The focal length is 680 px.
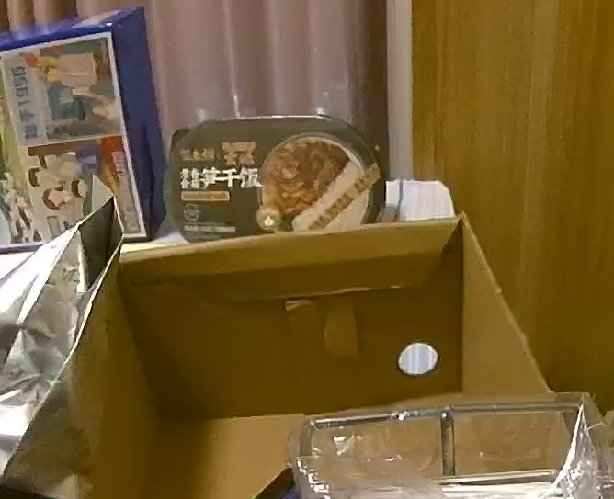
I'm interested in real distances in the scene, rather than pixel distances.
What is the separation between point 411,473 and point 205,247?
0.280 metres

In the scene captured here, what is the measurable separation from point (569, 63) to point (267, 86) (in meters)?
0.970

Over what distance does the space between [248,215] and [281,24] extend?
0.971m

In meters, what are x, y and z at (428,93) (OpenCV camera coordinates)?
(0.125, -0.168, 0.717)

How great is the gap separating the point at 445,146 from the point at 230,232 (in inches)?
10.38

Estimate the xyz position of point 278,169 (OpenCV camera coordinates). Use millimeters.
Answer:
(-27, -71, 609)

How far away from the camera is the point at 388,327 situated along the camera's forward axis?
0.417 m

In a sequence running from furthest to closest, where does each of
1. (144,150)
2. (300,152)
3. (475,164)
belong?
(475,164), (144,150), (300,152)

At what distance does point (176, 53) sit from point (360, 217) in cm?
111.1

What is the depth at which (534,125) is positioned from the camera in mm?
721

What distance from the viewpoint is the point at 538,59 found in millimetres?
688

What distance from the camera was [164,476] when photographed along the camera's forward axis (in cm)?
40.8

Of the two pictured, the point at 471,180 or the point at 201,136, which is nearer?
the point at 201,136

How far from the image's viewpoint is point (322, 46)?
4.885 ft

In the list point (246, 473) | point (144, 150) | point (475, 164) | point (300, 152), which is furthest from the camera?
point (475, 164)

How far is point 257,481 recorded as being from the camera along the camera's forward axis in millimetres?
400

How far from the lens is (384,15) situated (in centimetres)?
145.9

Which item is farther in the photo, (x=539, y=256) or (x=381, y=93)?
(x=381, y=93)

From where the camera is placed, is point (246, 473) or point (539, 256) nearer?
point (246, 473)

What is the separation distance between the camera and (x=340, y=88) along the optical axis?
1.534m

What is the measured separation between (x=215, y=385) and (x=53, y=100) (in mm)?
360

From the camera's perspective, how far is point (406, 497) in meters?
0.123

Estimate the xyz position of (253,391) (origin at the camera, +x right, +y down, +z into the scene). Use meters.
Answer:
(-0.036, 0.091, 0.439)
